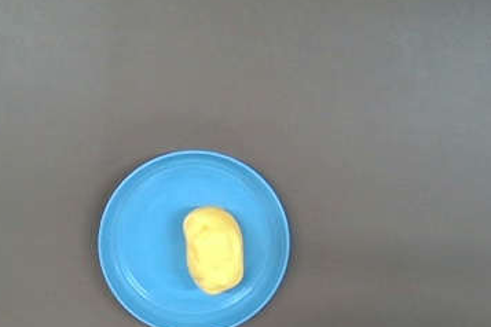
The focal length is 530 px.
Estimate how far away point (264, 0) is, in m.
0.53
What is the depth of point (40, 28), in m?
0.53
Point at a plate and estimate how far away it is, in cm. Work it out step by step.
Pixel: (140, 241)
Endpoints: (127, 310), (260, 177)
Size in the image = sqrt((260 - 127)^2 + (310 - 177)^2) = 188 px
Physical size: about 20.0 cm
Distance = focal length * physical size / size in the image = 530 * 20.0 / 188 = 56.4 cm
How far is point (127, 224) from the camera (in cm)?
56.5
